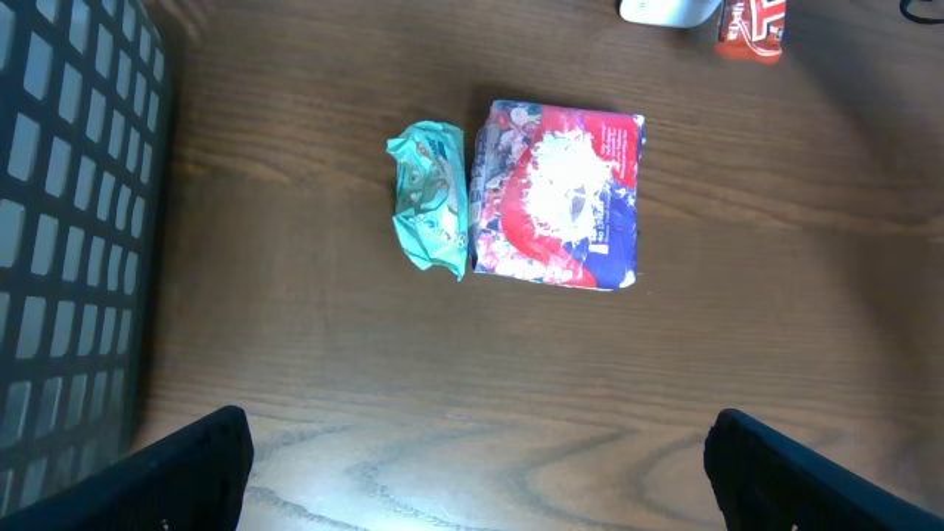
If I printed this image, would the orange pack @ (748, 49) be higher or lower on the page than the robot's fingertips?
higher
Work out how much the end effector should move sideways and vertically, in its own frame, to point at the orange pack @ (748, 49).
right 22.2cm, up 6.1cm
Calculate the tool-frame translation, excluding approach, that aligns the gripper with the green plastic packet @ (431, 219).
left 3.2cm, down 5.0cm
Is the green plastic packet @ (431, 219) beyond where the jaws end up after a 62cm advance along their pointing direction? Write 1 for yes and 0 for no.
0
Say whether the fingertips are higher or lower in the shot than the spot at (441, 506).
higher
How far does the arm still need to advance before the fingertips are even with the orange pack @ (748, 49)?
35.5cm
